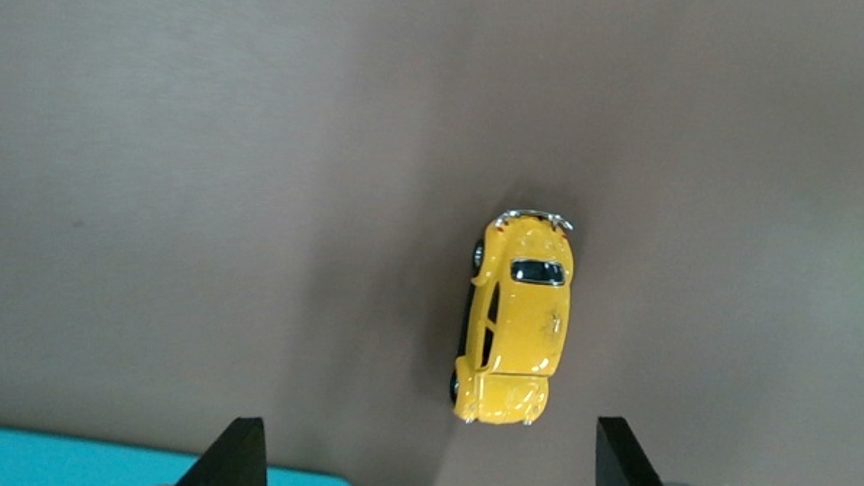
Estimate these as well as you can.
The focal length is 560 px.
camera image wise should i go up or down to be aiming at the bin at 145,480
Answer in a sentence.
Per the wrist feed, pointing the jaws at the bin at 145,480 needs a move down.
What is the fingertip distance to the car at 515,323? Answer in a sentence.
Distance from the claw tips to the car at 515,323 is estimated at 89 millimetres.
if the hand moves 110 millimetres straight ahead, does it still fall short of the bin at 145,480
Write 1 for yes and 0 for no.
0
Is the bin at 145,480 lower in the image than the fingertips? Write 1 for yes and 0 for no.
1.
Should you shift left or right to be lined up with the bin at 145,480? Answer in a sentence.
To bring the tool in line with the bin at 145,480, nudge it left.
